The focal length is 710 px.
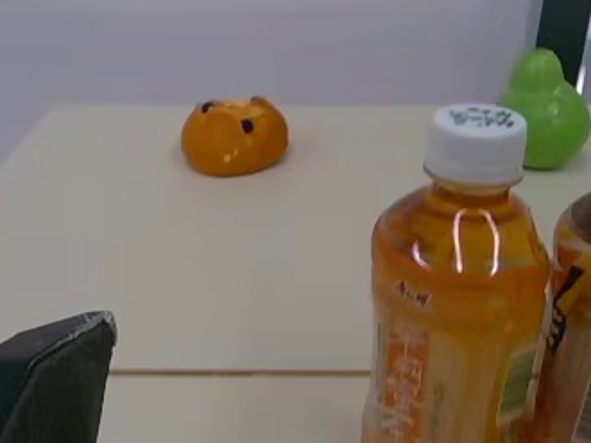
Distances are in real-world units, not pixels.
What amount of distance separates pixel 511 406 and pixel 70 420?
0.645ft

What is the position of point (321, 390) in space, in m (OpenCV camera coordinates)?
(0.012, 0.080, 0.332)

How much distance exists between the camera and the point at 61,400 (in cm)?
7.8

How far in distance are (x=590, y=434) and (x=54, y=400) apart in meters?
0.228

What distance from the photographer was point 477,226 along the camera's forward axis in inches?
8.58

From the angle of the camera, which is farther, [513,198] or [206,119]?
[206,119]

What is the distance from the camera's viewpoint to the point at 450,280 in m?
0.215

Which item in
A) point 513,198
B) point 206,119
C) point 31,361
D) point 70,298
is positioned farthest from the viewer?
point 206,119

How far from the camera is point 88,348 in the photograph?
8.9 centimetres

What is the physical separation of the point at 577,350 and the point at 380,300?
0.236 feet

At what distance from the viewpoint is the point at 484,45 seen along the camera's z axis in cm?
80.9

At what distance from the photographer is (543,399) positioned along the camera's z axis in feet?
0.861

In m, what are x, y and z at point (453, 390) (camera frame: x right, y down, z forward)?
(0.053, 0.056, 0.233)

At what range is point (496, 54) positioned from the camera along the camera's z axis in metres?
0.814

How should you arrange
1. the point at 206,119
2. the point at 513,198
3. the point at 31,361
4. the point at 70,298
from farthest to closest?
the point at 206,119
the point at 70,298
the point at 513,198
the point at 31,361

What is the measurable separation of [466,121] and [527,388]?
0.329ft

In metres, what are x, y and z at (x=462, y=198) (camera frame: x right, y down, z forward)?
(0.052, -0.007, 0.221)

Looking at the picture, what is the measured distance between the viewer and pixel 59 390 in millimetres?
78

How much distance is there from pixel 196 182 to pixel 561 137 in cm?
27.6

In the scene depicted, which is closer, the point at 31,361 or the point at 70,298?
the point at 31,361

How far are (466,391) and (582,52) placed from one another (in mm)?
668

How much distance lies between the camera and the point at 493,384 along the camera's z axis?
23.2cm
